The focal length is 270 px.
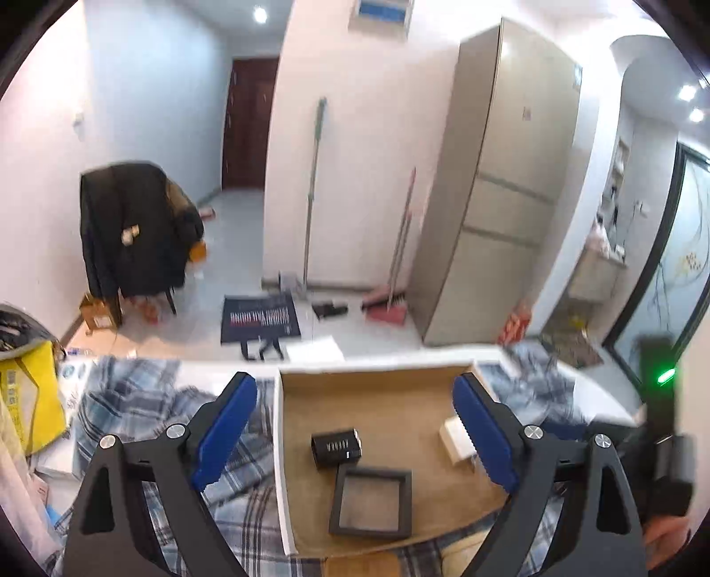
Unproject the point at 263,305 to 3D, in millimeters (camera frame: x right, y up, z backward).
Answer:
(-539, -32, -1559)

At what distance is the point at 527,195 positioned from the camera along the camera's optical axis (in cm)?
100.3

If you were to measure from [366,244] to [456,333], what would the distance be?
739mm

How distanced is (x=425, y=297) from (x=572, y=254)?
1.023 meters

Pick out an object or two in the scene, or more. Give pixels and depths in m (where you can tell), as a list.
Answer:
- plaid cloth (147,426): 0.194 m
- black square frame case (371,504): 0.196 m
- black charger (336,447): 0.215 m
- shallow cardboard box (284,444)
- yellow bag (27,395)
- white charger (455,440): 0.245 m

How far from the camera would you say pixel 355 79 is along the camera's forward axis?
41.98 inches

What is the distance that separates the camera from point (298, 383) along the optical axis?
27.5cm

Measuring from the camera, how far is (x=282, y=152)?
1.260 m

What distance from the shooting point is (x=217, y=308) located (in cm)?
146.2

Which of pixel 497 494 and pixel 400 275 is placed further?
pixel 400 275

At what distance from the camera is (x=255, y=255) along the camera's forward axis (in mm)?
2032

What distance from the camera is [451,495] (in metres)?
0.208

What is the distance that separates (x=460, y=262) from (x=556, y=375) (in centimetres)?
93.3

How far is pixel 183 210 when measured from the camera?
3.313ft

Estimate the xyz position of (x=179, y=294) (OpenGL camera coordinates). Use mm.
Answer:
(-1121, 31, -1494)

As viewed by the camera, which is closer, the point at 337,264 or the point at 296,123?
the point at 296,123

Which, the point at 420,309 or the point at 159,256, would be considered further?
the point at 420,309

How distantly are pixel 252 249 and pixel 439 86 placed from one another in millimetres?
1821
